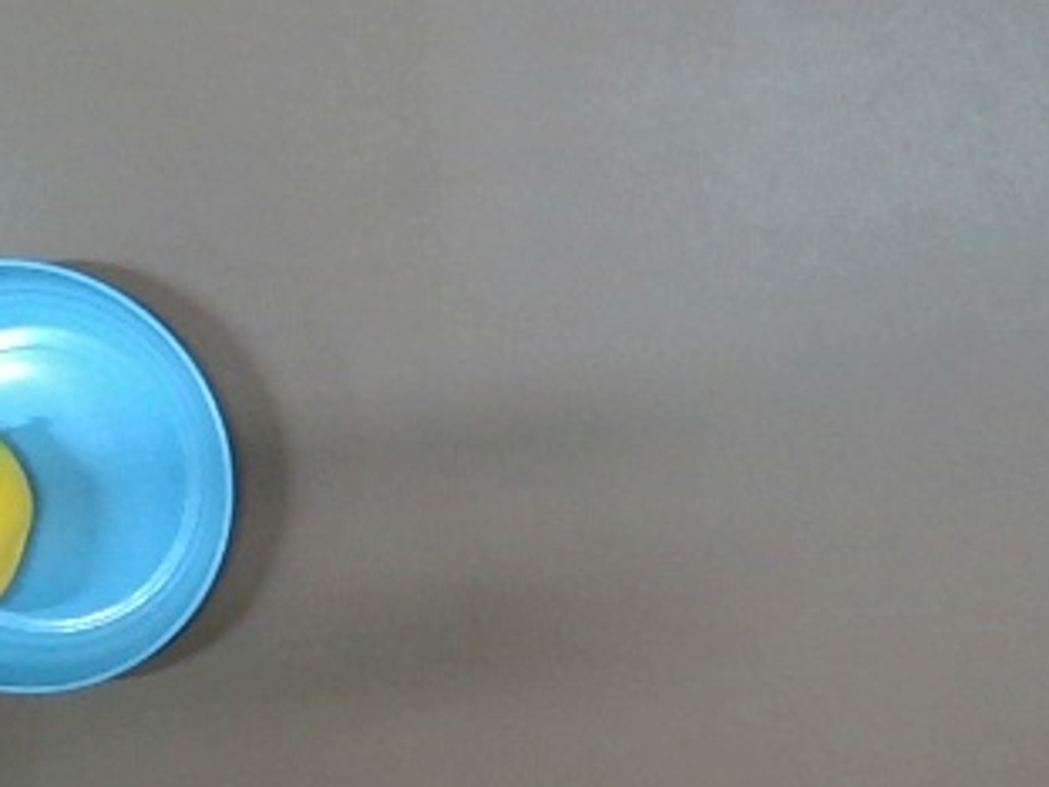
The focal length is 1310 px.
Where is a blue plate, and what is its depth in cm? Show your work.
Location: (31, 348)
Edge pixels: (16, 260), (16, 691)
Size in pixels = 691 - 260 = 431 px
Real size ~ 19.6 cm
Distance = focal length * real size / size in pixels = 1310 * 19.6 / 431 = 59.6 cm
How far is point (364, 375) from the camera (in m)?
0.596
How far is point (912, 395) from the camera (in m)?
0.591
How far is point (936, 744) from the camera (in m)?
0.611
